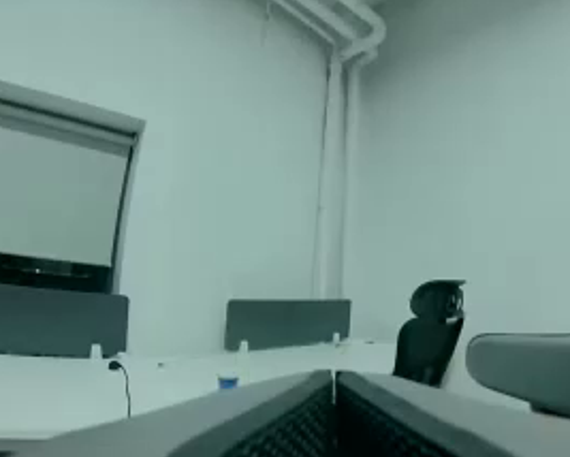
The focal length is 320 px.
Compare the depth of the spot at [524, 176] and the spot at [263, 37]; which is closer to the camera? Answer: the spot at [524, 176]
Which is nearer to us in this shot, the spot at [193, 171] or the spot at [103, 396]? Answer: the spot at [103, 396]
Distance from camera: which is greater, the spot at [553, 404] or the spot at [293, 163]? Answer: the spot at [293, 163]
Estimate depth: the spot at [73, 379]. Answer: 0.90 metres
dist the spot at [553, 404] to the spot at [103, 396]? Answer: 1.05 metres
